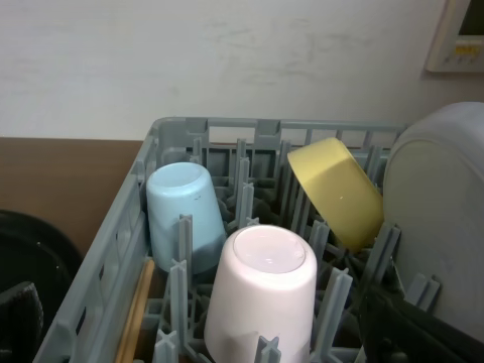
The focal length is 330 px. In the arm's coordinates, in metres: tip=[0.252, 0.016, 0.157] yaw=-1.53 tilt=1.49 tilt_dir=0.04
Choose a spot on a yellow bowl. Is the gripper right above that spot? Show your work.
Yellow bowl: pixel (340, 190)
Going straight down, the gripper lands: below the picture
Offset right in the picture ≈ 0.121 m
Offset up in the picture ≈ 0.172 m
Picture right, in the arm's axes = (cos(yaw), sin(yaw)) = (cos(-1.53), sin(-1.53)) = (0.041, -0.999)
Picture up, in the arm's axes = (-sin(yaw), cos(yaw)) = (0.999, 0.041)
Move = offset right * picture right + offset up * picture up = 0.121 * (0.041, -0.999) + 0.172 * (0.999, 0.041) = (0.177, -0.114) m
New position = tip + move = (0.252, 0.016) + (0.177, -0.114) = (0.429, -0.098) m
Distance to move = sqrt(0.177^2 + (-0.114)^2) = 0.211 m
Lined up (within 0.02 m)? 0.211 >= 0.02, so no
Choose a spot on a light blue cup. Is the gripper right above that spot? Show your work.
Light blue cup: pixel (180, 193)
Going straight down, the gripper lands: below the picture
Offset right in the picture ≈ -0.012 m
Offset up in the picture ≈ 0.163 m
Picture right, in the arm's axes = (cos(yaw), sin(yaw)) = (cos(-1.53), sin(-1.53)) = (0.041, -0.999)
Picture up, in the arm's axes = (-sin(yaw), cos(yaw)) = (0.999, 0.041)
Move = offset right * picture right + offset up * picture up = -0.012 * (0.041, -0.999) + 0.163 * (0.999, 0.041) = (0.162, 0.019) m
New position = tip + move = (0.252, 0.016) + (0.162, 0.019) = (0.414, 0.035) m
Distance to move = sqrt(0.162^2 + 0.019^2) = 0.163 m
Lined up (within 0.02 m)? 0.163 >= 0.02, so no
